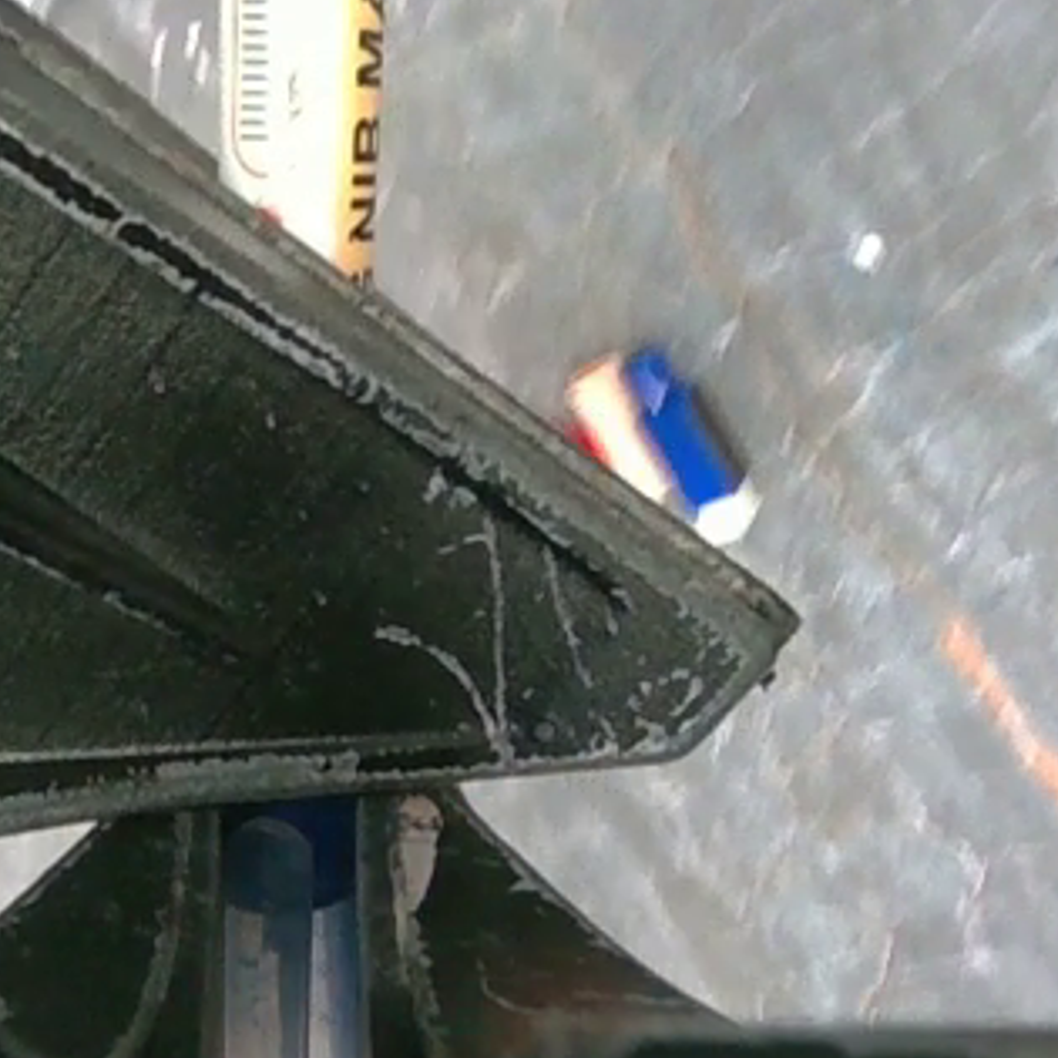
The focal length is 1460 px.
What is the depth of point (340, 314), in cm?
9.4
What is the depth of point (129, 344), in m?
0.09
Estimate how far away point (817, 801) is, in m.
0.33
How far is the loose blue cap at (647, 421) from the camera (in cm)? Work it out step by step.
True size ~ 4.7 cm
Opposite edges: (590, 364), (750, 523)
Size in the image = sqrt((750 - 590)**2 + (523 - 364)**2) = 226 px
Depth = focal length * true size / size in the image = 1460 * 4.7 / 226 = 30.4 cm
